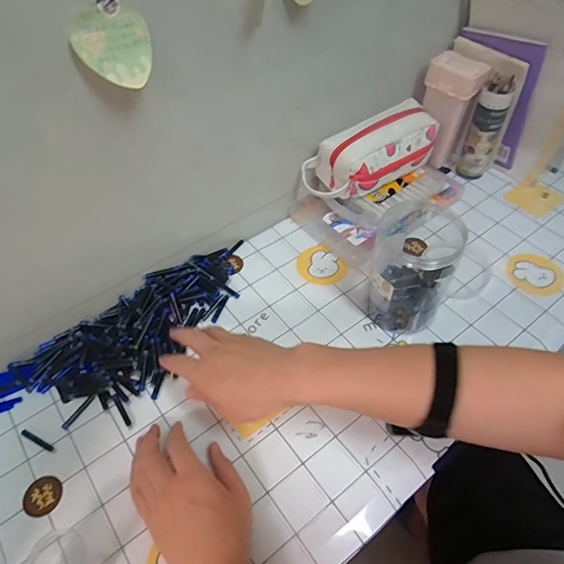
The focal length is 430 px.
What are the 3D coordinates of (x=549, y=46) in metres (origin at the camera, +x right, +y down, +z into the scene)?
(0.400, -0.353, 0.638)

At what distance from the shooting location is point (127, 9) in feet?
1.301

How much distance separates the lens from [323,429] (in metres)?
0.495

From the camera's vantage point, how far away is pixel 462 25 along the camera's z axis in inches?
27.46

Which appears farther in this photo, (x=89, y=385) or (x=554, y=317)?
(x=554, y=317)

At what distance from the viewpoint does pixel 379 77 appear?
688mm

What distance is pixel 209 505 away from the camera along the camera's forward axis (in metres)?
0.397

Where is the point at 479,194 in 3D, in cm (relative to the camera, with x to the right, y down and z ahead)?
(35.6, -15.7, 76.6)

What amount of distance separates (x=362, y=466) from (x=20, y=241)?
19.47 inches

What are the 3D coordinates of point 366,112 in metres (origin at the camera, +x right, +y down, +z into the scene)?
(0.139, -0.280, 0.707)

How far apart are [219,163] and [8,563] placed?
1.708ft

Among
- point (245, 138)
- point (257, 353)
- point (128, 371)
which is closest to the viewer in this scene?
point (257, 353)

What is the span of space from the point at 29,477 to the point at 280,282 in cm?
38.7

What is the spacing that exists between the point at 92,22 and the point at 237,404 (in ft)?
1.191

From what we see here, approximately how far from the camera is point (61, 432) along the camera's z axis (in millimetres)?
504

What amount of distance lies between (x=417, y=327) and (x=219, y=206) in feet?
1.111

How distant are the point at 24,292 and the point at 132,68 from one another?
1.072 feet

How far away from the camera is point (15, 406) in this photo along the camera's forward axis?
1.734 ft

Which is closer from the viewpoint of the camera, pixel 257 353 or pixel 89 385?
pixel 257 353

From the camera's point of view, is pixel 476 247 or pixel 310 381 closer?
pixel 310 381

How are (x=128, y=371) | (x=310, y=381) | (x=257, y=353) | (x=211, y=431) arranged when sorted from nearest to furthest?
(x=310, y=381) < (x=257, y=353) < (x=211, y=431) < (x=128, y=371)

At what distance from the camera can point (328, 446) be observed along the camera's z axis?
0.485 m

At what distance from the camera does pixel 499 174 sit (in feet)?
2.600
